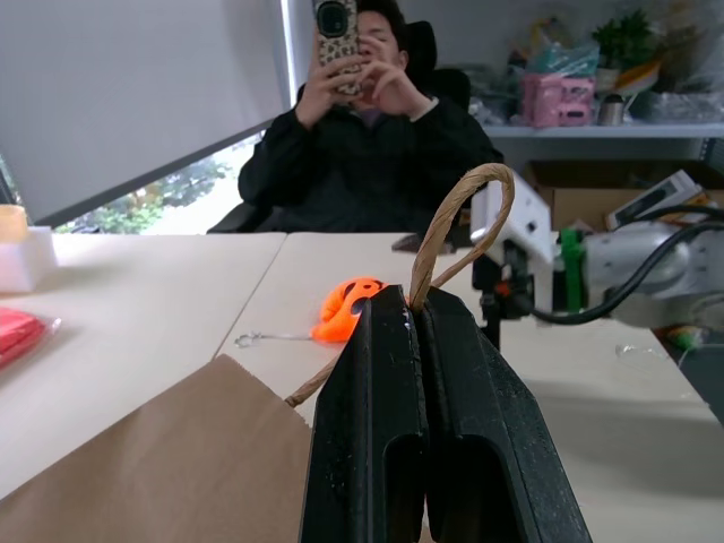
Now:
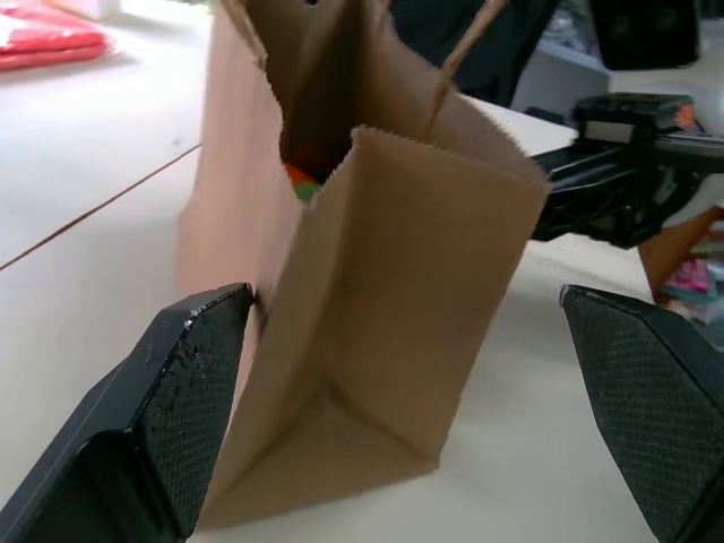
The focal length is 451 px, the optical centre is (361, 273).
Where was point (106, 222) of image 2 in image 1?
out of view
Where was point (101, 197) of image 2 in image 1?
out of view
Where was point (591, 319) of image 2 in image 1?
on the gripper
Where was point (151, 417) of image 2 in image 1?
on the gripper
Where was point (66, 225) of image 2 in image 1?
out of view
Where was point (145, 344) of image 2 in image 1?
on the gripper
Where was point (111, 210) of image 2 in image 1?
out of view
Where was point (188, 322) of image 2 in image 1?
on the gripper
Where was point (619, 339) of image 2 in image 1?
on the gripper
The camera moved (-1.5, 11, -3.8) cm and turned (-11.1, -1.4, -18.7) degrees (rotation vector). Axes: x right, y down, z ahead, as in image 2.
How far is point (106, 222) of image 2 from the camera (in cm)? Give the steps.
Same point in image 1: out of view, so can't triangulate
Depth by eye ≈ 27.5 cm
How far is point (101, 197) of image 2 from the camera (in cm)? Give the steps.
Same point in image 1: out of view, so can't triangulate
Depth by eye ≈ 29.2 cm
